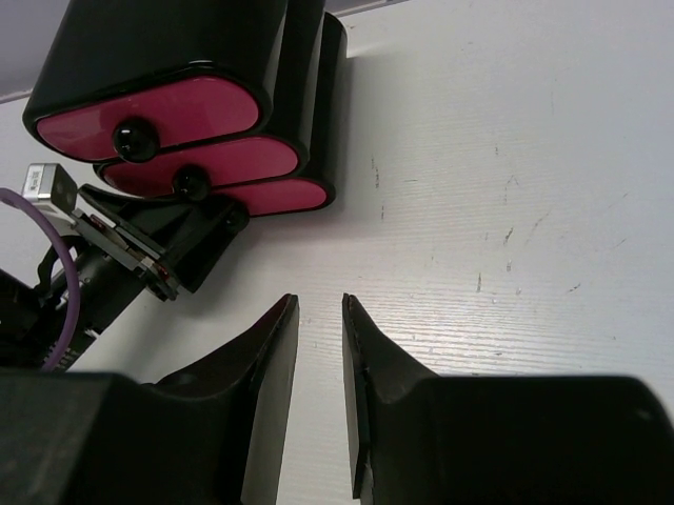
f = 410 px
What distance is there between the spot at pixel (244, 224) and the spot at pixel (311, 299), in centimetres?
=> Around 9.3 centimetres, point to point.
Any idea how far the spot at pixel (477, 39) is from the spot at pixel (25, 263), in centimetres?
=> My estimate is 59.7 centimetres.
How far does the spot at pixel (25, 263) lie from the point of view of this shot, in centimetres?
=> Roughly 52.6 centimetres from the viewpoint.
